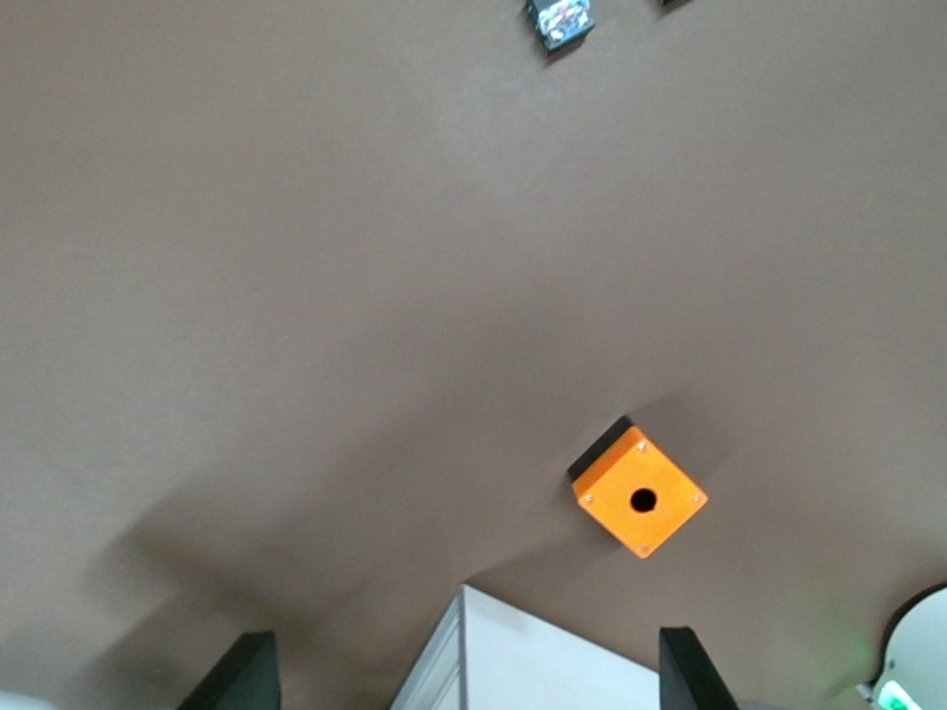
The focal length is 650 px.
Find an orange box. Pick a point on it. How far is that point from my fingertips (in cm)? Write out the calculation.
Where the fingertips would meet: at (468, 641), depth: about 16.4 cm
Orange box: at (628, 485), depth: about 50.2 cm
Forward = object depth - fingertip depth = 50.2 - 16.4 = 33.8 cm
Right of the fingertips: about 10.2 cm
Down from the fingertips: about 0.2 cm
Straight-line distance = sqrt(forward^2 + right^2 + down^2) = sqrt(33.8^2 + 10.2^2 + 0.2^2) = 35.3 cm
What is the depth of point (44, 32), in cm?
44.5
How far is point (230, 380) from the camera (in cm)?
52.2
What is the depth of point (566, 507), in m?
0.572
